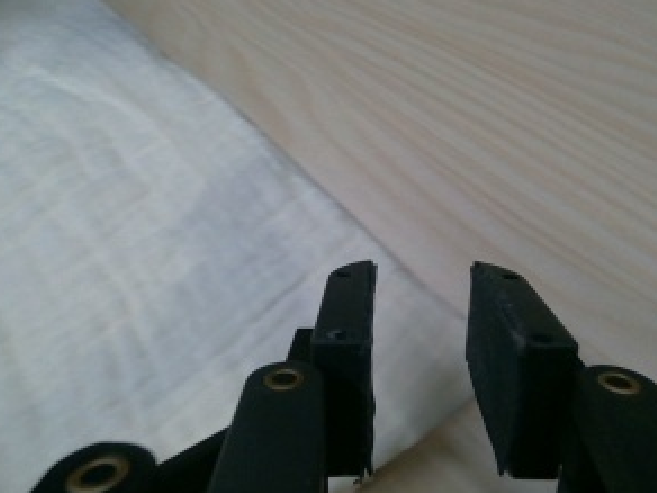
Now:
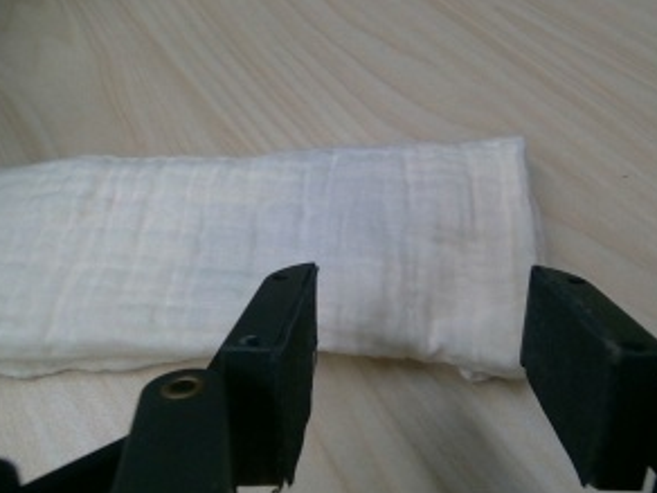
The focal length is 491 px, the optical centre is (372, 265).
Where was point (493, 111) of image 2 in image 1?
out of view
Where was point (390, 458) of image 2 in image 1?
[384, 143]
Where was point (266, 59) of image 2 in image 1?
out of view
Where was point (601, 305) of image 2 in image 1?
on the gripper
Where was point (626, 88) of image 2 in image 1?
out of view
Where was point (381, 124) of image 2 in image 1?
out of view
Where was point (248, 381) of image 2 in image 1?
on the gripper
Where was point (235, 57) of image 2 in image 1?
out of view
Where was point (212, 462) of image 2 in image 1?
on the gripper
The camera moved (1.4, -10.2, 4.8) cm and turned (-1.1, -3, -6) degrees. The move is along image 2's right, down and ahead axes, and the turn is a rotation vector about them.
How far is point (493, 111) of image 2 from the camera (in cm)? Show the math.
Same point in image 1: out of view, so can't triangulate
Depth ≈ 19.3 cm
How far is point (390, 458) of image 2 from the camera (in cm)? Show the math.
Same point in image 1: (384, 143)
Lens distortion: small
Corrected for the turn = (384, 143) rotated by (1.1, 3, 6) degrees = (423, 136)
Disparity in y = 136 - 458 = -322 px
Pixels from centre = 136 - 265 = -129 px
Depth = (focal length · move down - pixels from centre · move ahead) / disparity = (491 · (-10.2) - (-129) · 4.8) / (-322) = (-5008.2 - (-619.2)) / (-322) = -4389 / (-322) = 13.6 cm
